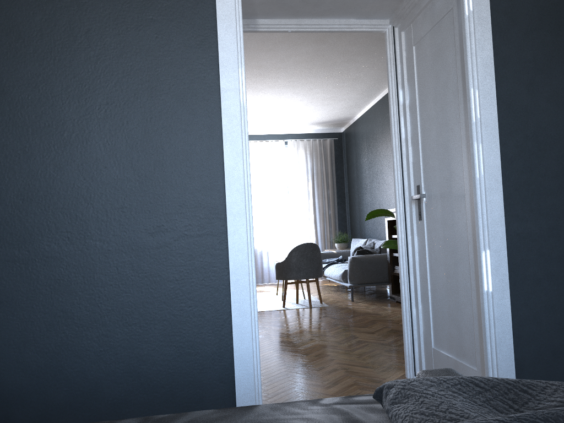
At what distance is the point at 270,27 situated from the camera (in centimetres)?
297

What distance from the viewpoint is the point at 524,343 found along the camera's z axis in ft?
6.89

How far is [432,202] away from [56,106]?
194 centimetres

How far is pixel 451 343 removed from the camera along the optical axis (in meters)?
2.58

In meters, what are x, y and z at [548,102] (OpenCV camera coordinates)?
(1.18, -0.52, 2.16)

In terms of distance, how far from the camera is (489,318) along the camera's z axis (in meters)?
2.07

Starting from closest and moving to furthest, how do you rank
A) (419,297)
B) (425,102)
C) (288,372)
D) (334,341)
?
(425,102) < (419,297) < (288,372) < (334,341)

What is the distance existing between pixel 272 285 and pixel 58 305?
7354mm

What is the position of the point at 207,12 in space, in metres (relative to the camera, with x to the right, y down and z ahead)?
(-0.30, -0.84, 1.98)

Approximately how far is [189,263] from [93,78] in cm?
82

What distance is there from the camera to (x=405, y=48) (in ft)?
9.77

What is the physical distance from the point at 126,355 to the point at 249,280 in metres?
0.55

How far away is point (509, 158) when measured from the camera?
2.13 m

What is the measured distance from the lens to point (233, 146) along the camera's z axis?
1.95 m

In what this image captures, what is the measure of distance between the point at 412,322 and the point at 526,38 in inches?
66.0

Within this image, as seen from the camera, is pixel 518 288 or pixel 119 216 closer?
pixel 119 216

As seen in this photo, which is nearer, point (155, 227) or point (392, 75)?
point (155, 227)

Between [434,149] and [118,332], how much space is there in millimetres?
1856

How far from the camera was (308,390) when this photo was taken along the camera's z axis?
2.88 metres

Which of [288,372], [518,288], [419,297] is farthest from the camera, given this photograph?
[288,372]

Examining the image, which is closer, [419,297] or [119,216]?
[119,216]

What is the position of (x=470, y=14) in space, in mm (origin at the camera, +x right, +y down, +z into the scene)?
(814, -888, 2113)

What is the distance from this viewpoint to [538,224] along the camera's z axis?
213 cm
